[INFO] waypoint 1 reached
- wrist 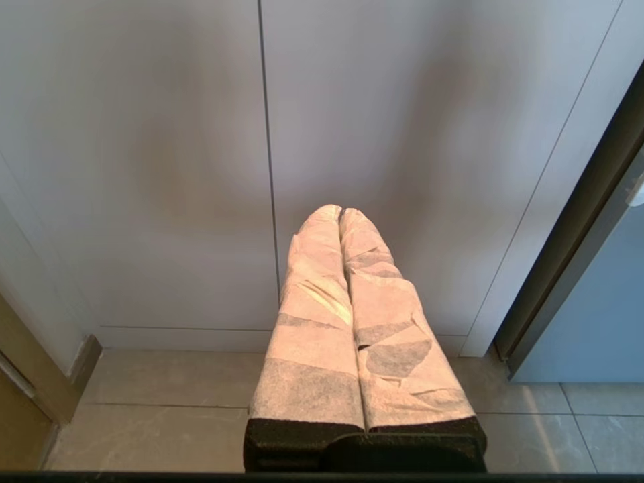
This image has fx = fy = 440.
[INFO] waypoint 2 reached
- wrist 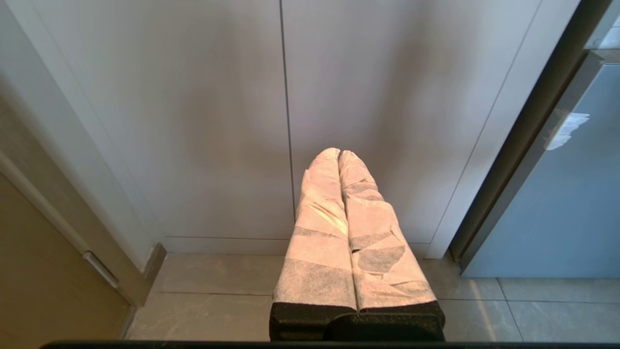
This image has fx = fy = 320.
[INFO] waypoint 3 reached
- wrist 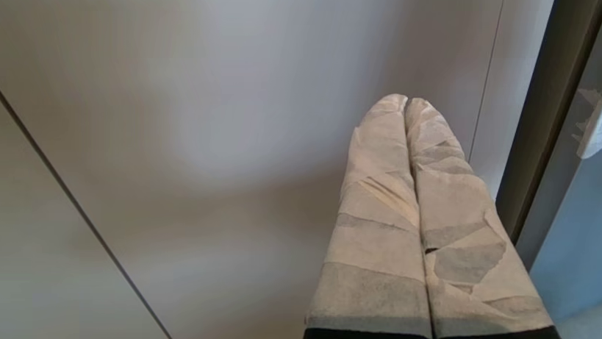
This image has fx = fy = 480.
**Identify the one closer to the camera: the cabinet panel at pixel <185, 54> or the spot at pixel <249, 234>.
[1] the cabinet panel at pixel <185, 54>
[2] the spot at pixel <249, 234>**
[1] the cabinet panel at pixel <185, 54>

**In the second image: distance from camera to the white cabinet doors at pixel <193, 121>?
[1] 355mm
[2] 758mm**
[2] 758mm

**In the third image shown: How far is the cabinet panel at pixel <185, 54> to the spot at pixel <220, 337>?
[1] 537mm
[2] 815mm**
[1] 537mm

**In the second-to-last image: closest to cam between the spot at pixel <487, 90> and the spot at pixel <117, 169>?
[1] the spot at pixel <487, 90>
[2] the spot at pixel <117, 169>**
[1] the spot at pixel <487, 90>

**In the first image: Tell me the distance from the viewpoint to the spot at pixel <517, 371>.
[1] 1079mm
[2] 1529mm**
[1] 1079mm

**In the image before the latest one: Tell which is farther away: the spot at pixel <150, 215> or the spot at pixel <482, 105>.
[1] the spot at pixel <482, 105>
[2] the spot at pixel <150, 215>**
[2] the spot at pixel <150, 215>

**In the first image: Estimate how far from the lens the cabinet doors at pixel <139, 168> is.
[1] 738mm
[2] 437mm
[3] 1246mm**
[1] 738mm

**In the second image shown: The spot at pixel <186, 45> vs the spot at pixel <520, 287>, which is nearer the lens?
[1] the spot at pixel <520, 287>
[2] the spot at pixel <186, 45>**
[2] the spot at pixel <186, 45>

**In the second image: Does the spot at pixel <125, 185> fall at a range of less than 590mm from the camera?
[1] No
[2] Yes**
[1] No

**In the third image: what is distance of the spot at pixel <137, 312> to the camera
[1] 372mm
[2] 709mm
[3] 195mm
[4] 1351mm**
[2] 709mm

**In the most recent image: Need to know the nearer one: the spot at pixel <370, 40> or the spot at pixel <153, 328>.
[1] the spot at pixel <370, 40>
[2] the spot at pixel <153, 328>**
[1] the spot at pixel <370, 40>

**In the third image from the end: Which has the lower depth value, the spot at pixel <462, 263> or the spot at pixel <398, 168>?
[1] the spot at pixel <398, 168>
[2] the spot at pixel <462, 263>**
[1] the spot at pixel <398, 168>

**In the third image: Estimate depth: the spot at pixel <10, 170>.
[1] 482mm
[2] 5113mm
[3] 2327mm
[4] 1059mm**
[1] 482mm

